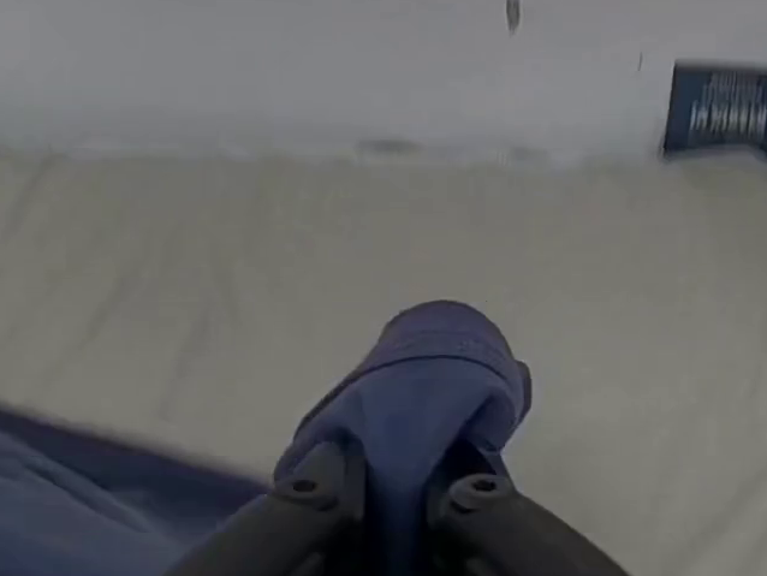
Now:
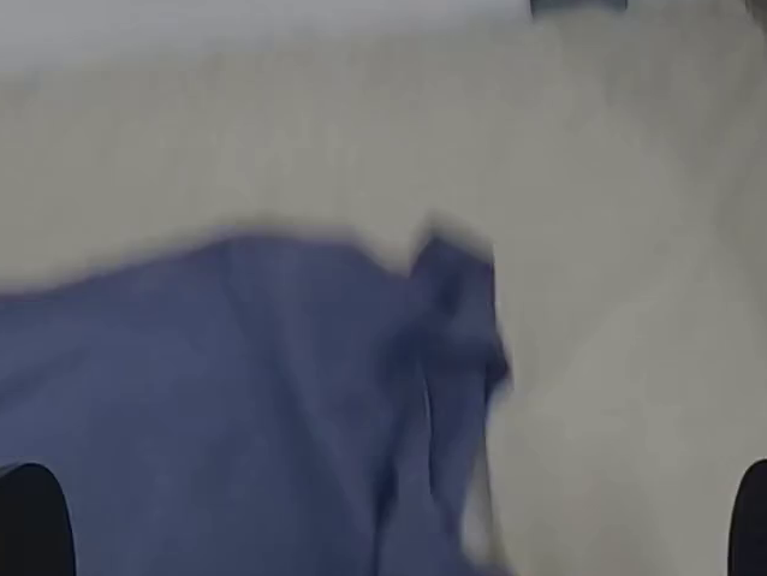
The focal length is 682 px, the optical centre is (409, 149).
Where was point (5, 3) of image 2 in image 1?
[33, 59]
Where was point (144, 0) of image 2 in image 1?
[192, 83]
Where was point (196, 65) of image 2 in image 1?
[237, 192]
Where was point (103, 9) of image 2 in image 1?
[144, 85]
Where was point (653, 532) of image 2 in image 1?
out of view
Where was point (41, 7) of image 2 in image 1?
[73, 72]
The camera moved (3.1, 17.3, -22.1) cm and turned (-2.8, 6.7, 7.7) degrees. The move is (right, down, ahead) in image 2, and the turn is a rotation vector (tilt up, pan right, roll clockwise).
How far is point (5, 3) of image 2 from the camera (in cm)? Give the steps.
Same point in image 1: (33, 59)
Lens distortion: too large to triangulate
Estimated depth ≈ 110.9 cm
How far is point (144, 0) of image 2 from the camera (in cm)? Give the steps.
Same point in image 1: (192, 83)
Lens distortion: too large to triangulate
Estimated depth ≈ 113.0 cm
